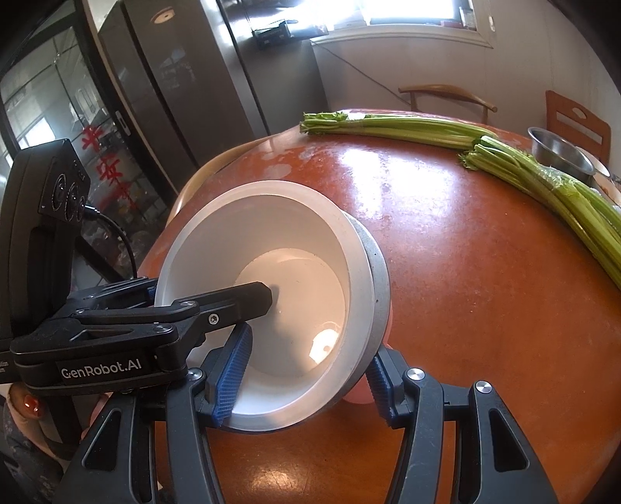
By my estimate, the grey bowl @ x=379, y=279 is 87 mm from the camera.
From the viewpoint of this photo, the round brown table @ x=466, y=271 is 201 mm away.
The white bowl @ x=287, y=295 sits 129 mm from the camera.
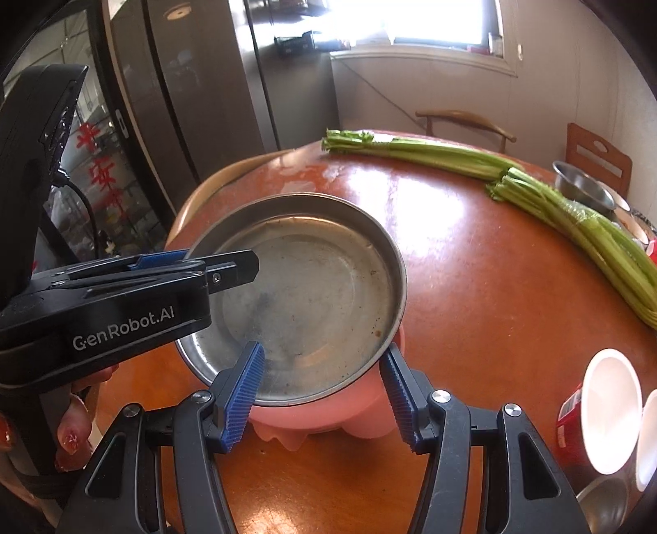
By my estimate, the spot at pixel x=373, y=101 is 1029 mm from the camera.
From the viewpoint of this photo, the spot at pixel x=467, y=254 is 263 mm away.
The spot at pixel x=246, y=142 sits 777 mm from the camera.
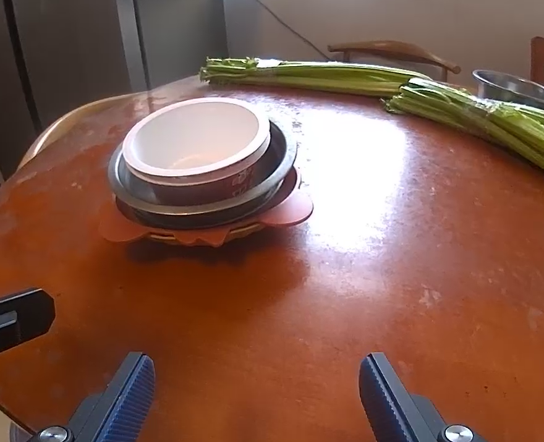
By my estimate, the spot at pixel x=127, y=175 is 269 mm from the camera.
From the viewpoint of this photo, the white-lined bowl @ x=196, y=141 is 305 mm away.
The spot at pixel x=436, y=65 sits 1180 mm from the camera.
